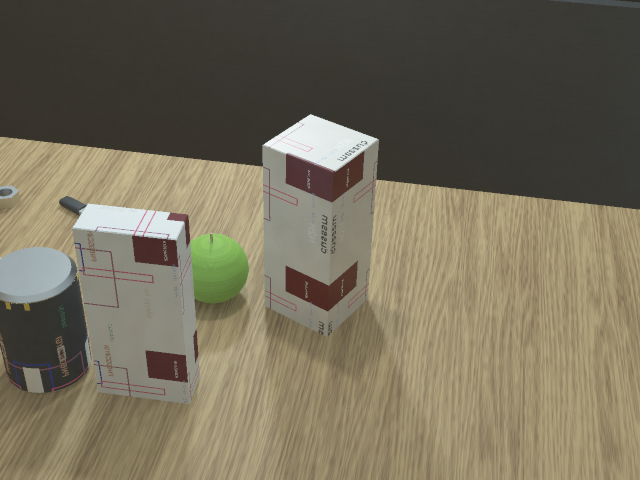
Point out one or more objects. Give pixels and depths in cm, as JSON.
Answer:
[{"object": "box", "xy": [318, 221], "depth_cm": 81.0}, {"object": "nut", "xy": [9, 197], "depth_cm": 103.3}]

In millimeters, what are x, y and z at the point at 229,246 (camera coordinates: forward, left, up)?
(891, 86, -6)

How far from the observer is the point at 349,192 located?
2.654ft

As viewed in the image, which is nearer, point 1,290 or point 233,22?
point 1,290

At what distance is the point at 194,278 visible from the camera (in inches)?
34.58

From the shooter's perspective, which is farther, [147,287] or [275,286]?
[275,286]

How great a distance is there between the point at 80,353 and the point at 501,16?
713mm

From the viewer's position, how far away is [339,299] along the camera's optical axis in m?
0.87

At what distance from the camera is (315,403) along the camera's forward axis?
0.81 metres

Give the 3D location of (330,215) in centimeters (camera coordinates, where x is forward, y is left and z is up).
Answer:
(79.8, -0.9, 2.1)

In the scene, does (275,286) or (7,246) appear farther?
(7,246)

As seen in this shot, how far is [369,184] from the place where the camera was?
83.6 centimetres

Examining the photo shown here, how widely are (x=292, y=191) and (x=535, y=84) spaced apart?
569 mm

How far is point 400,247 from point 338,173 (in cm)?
23.8

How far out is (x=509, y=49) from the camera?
1234 mm

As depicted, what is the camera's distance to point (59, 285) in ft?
2.49

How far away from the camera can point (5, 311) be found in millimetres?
755

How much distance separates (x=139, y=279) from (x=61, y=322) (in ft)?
0.30
